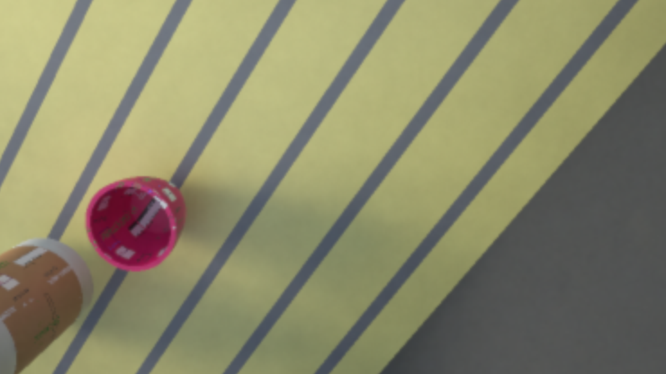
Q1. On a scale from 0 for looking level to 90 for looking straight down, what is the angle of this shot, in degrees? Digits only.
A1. 77

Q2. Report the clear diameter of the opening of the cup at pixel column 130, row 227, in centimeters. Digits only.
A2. 4.5

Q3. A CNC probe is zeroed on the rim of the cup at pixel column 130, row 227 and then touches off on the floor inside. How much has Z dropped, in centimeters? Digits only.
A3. 3.9

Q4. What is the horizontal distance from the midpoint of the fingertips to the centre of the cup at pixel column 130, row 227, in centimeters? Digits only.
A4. 10.6

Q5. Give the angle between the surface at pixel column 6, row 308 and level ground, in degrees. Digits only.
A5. 90

